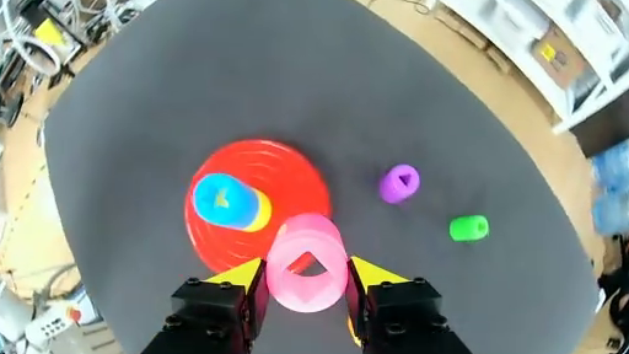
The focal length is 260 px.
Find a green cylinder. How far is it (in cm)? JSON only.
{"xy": [471, 228], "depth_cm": 24.2}
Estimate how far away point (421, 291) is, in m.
0.08
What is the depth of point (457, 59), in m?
1.15
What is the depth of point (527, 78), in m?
1.10
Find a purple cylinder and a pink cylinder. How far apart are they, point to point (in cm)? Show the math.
Purple cylinder: pixel (399, 182), depth ~ 24.9 cm
Pink cylinder: pixel (315, 225), depth ~ 11.5 cm
Offset in the image plane ~ 8.5 cm
Depth offset = 24.9 - 11.5 = 13.4 cm
Straight-line distance = sqrt(offset in the image plane**2 + depth offset**2) = sqrt(8.5**2 + 13.4**2) = 15.9 cm
